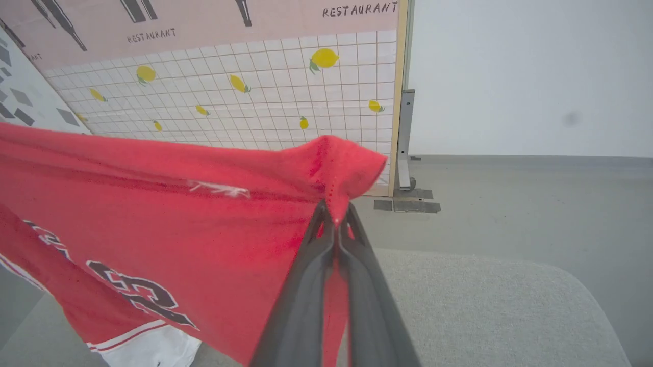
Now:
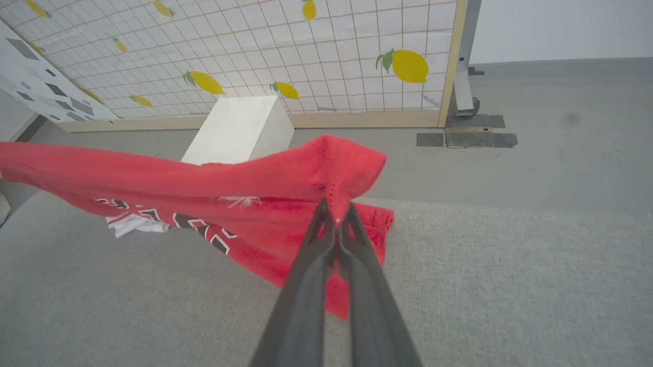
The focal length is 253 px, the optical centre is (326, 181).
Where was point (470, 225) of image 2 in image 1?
[383, 257]
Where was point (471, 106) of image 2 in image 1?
[409, 184]
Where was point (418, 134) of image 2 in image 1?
[375, 201]
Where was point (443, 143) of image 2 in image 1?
[391, 208]
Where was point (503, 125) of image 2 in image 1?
[431, 197]
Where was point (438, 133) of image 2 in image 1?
[388, 200]
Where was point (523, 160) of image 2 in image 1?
[443, 222]
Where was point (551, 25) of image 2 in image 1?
[458, 134]
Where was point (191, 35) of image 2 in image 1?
[217, 127]
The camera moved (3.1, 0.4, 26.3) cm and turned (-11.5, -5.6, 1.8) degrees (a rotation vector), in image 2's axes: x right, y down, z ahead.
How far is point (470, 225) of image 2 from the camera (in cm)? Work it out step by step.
Match in image 1: (383, 257)
Lens distortion: small
Corrected for the turn = (383, 257) rotated by (11.5, 5.6, -1.8) degrees = (409, 203)
Disparity in x = 409 - 470 = -61 px
Pixels from centre = 409 - 326 = 83 px
Depth = (focal length * move right - pixels from centre * move ahead) / disparity = (253 * 3.1 - 83 * 26.3) / (-61) = (784.3 - 2182.9) / (-61) = -1398.6 / (-61) = 22.9 cm
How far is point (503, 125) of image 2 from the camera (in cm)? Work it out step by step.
Match in image 1: (431, 197)
Lens distortion: small
Corrected for the turn = (431, 197) rotated by (11.5, 5.6, -1.8) degrees = (462, 142)
Disparity in x = 462 - 503 = -41 px
Pixels from centre = 462 - 326 = 136 px
Depth = (focal length * move right - pixels from centre * move ahead) / disparity = (253 * 3.1 - 136 * 26.3) / (-41) = (784.3 - 3576.8) / (-41) = -2792.5 / (-41) = 68.1 cm
